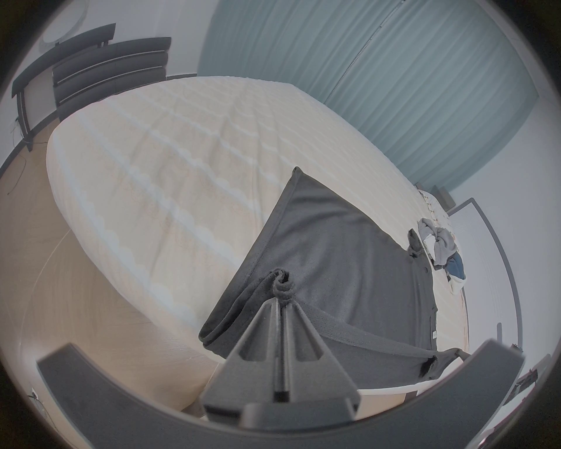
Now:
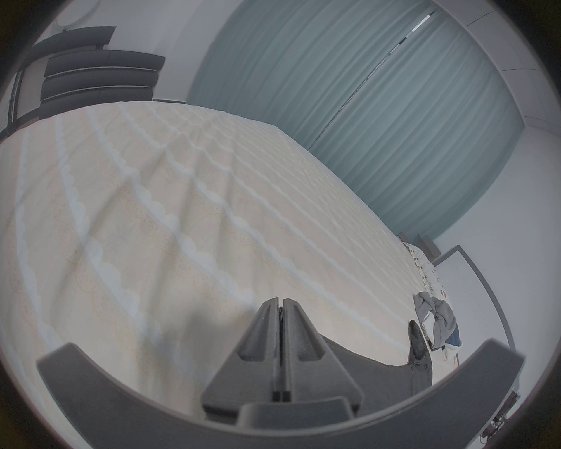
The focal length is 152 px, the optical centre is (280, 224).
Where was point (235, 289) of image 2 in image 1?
[291, 163]
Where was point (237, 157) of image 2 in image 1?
[273, 110]
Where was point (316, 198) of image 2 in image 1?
[330, 136]
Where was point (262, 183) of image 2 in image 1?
[293, 125]
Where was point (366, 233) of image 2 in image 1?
[374, 166]
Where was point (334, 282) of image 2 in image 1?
[342, 177]
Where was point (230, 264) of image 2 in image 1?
[286, 154]
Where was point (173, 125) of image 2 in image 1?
[225, 92]
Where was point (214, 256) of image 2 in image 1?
[279, 150]
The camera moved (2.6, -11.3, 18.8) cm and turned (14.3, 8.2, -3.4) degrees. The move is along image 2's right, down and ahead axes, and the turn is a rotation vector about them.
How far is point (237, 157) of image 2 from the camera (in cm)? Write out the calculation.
Match in image 1: (273, 110)
Lens distortion: too large to triangulate
Depth by eye ≈ 32.0 cm
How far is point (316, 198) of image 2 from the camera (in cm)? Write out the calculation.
Match in image 1: (330, 136)
Lens distortion: too large to triangulate
Depth by eye ≈ 43.6 cm
